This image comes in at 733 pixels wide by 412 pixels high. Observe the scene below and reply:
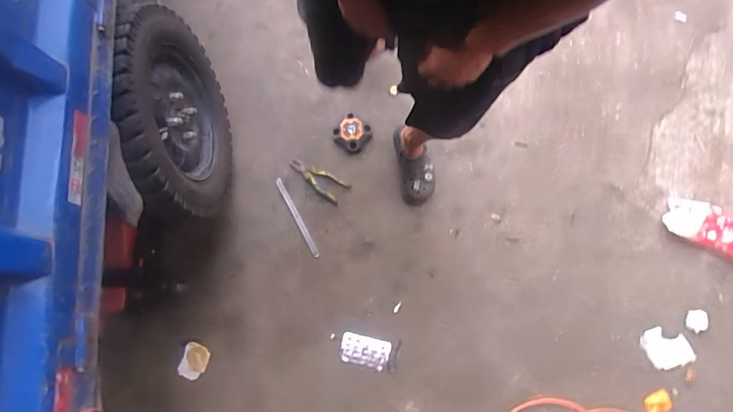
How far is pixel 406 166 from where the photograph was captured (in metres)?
1.274

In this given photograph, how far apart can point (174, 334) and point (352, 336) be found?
500 millimetres

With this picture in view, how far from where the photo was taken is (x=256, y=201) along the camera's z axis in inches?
49.87

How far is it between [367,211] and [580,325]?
0.691m

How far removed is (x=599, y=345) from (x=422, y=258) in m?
0.549

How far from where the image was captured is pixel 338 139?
1.288 meters

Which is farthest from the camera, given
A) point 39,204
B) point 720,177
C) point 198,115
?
point 720,177

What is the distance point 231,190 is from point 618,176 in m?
1.180

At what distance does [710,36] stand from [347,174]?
127.1 cm

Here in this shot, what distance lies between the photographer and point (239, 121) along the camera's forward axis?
1332mm

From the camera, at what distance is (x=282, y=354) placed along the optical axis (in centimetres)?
114.1

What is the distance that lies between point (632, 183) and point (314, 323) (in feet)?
3.390

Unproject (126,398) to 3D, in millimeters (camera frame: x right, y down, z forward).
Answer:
(-617, 495, 1071)

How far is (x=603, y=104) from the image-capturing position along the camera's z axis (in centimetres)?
131.4

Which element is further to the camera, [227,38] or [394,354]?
[227,38]

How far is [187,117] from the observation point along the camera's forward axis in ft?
3.455

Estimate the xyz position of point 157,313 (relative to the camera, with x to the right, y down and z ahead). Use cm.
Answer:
(-57.9, 29.8, 115.6)

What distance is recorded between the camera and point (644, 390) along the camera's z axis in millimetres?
1152

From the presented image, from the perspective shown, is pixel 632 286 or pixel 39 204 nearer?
pixel 39 204

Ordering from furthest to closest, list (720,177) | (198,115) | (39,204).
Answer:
(720,177) > (198,115) > (39,204)

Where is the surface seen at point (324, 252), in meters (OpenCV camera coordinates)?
(-0.123, 0.136, 1.232)

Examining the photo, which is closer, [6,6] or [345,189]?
[6,6]

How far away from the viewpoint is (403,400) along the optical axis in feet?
3.865
